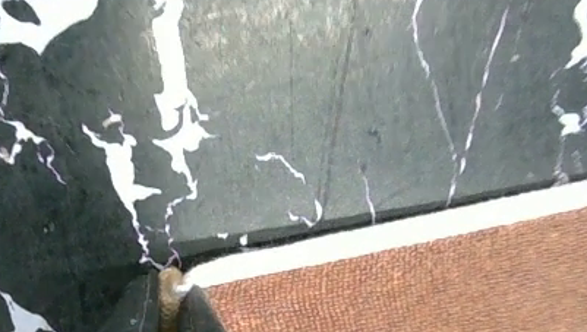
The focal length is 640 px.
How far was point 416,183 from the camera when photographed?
0.539 feet

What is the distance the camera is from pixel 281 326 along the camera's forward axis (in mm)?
157

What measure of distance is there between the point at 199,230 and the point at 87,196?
2.8 cm

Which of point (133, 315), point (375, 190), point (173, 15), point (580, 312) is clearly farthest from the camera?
point (580, 312)

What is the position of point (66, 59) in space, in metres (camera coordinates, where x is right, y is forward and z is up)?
(-0.049, 0.132, 0.023)

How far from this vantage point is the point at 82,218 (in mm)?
138

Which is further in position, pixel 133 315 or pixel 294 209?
pixel 294 209

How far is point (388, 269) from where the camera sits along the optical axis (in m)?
0.17

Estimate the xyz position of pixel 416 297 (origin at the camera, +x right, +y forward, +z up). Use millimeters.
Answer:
(31, 169, -34)

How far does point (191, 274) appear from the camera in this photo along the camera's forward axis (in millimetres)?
147

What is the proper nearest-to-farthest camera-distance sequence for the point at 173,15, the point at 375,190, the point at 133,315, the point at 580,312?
the point at 133,315, the point at 173,15, the point at 375,190, the point at 580,312

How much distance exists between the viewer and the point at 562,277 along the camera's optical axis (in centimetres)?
18.3

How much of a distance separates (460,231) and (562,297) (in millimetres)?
38

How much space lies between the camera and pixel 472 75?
0.16 meters

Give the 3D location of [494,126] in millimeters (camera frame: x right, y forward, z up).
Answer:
(48, 169, 9)

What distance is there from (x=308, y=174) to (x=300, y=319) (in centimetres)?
3.6

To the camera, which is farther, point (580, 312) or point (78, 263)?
point (580, 312)

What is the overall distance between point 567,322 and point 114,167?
5.14 inches

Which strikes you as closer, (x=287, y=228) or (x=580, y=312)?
(x=287, y=228)

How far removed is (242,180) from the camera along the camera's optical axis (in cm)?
14.9

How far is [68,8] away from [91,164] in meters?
0.03

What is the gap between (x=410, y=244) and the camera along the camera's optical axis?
0.17 metres

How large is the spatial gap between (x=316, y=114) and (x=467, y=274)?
0.196ft
